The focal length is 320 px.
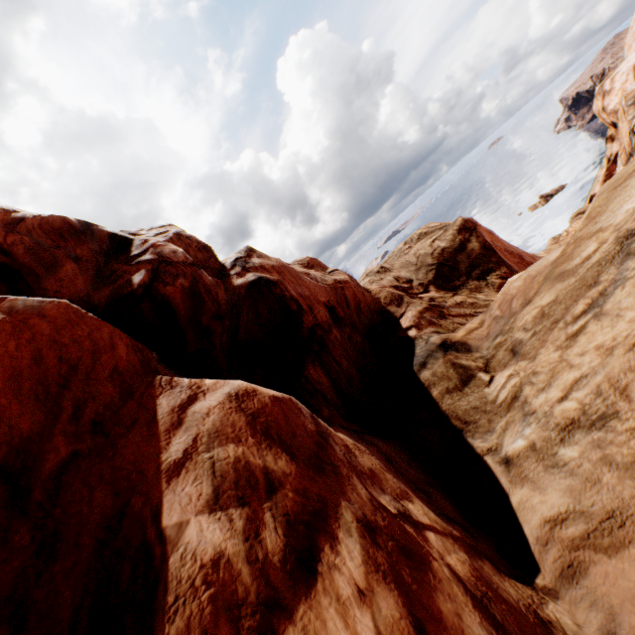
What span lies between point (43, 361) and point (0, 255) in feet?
9.60

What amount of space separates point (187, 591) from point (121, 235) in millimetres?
8876

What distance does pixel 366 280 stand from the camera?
61.5ft

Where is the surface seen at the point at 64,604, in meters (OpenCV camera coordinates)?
(-1.99, 2.26, 2.50)

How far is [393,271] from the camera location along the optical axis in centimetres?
1841

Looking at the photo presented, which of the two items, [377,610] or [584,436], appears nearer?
[377,610]

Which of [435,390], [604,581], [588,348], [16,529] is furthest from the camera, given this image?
[435,390]

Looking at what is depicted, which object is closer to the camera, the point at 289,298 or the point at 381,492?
the point at 381,492

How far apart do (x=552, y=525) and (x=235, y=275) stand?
880 centimetres

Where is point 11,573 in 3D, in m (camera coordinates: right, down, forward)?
(-2.53, 2.12, 2.63)

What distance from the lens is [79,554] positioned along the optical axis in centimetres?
280

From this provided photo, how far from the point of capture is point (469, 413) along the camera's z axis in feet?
24.2

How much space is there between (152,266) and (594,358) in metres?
8.89

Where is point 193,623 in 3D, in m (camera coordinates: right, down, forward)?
(-0.88, 2.18, 2.26)

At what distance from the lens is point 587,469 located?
443 cm

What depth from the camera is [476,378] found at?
8109mm

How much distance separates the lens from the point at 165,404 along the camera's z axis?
4.31 meters

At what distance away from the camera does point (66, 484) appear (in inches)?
129

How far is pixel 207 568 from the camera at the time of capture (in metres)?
2.54

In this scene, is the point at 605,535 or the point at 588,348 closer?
the point at 605,535

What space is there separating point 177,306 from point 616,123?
42.1 m

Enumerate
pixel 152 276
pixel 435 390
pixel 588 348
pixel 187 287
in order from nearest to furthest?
pixel 588 348
pixel 152 276
pixel 187 287
pixel 435 390

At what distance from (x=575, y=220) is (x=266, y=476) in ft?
129
